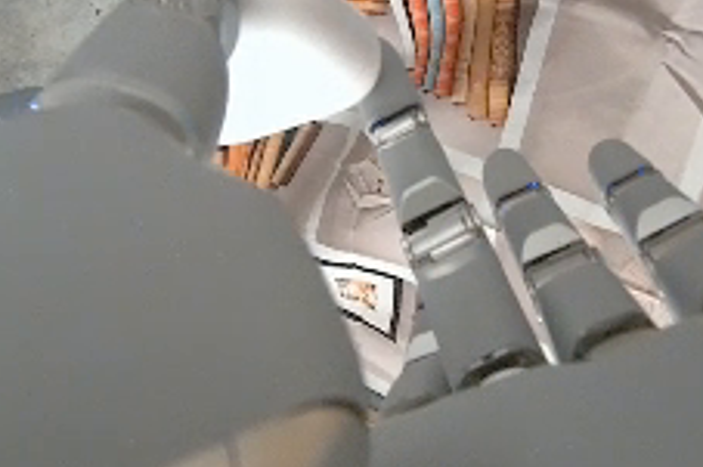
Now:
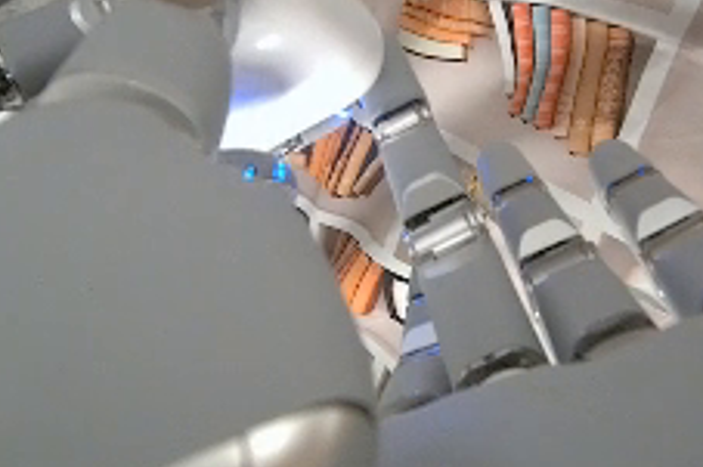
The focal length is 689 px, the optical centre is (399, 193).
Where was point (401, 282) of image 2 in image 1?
[330, 268]
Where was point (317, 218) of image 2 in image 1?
hidden
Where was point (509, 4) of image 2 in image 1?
out of view
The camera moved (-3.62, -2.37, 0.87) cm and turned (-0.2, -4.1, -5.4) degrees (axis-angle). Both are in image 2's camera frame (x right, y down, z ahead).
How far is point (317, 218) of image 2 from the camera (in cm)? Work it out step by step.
Match in image 1: hidden, so can't triangulate
Depth by eye ≈ 88.1 cm
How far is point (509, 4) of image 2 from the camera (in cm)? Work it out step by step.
Match in image 1: out of view, so can't triangulate
Depth by eye ≈ 63.2 cm
